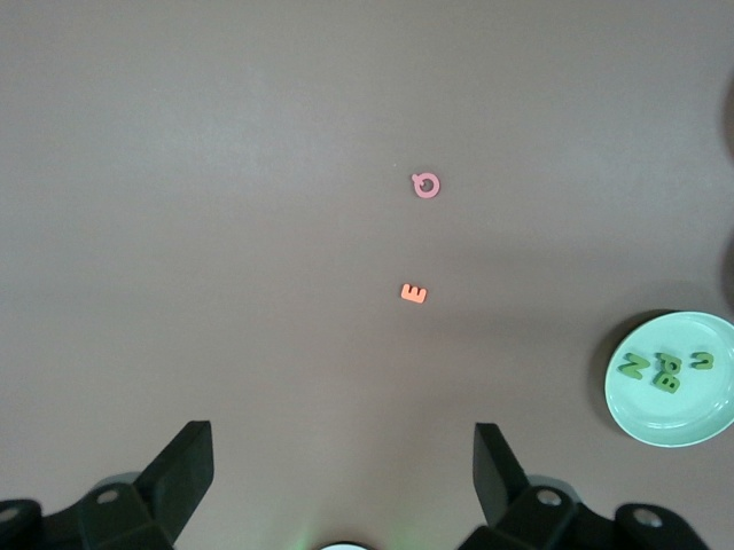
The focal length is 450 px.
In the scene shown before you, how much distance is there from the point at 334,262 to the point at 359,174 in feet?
0.408

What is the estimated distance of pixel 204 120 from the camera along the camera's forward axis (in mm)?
585

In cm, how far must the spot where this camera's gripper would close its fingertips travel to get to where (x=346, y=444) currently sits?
54.2

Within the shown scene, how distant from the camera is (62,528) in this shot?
0.329 ft

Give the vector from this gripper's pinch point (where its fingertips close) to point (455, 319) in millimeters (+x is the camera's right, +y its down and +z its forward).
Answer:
(130, -7, 461)

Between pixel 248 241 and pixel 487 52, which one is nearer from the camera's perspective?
pixel 487 52

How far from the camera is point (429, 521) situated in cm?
69.3

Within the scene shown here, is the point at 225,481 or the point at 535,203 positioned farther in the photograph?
the point at 225,481

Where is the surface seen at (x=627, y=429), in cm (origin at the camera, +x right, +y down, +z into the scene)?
(36.2, 21.0, 62.0)

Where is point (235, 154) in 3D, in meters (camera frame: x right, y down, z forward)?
(-0.180, -0.168, 0.592)

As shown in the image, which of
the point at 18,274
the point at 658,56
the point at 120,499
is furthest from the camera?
the point at 18,274

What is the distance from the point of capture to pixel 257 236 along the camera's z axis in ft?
2.014

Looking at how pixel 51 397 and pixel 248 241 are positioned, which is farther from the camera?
pixel 51 397

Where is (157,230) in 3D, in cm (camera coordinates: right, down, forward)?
(-29.8, -6.9, 61.8)

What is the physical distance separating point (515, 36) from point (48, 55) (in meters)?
0.602

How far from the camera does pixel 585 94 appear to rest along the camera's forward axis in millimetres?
559

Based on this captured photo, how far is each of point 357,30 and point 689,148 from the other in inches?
17.76

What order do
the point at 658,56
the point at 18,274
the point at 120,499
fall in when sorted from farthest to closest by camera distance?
the point at 18,274 > the point at 658,56 > the point at 120,499

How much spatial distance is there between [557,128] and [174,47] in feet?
1.655

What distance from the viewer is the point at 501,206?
0.591 m

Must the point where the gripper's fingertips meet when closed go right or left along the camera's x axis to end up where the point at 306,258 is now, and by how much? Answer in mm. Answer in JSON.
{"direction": "left", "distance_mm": 78}

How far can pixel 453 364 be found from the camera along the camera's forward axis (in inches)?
25.17

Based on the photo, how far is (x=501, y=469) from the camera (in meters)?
0.120

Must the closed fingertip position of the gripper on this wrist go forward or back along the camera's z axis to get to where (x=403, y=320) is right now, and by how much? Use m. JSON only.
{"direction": "forward", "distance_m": 0.465}

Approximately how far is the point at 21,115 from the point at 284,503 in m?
0.675

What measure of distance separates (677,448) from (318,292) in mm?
576

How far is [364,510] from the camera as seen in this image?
69.4cm
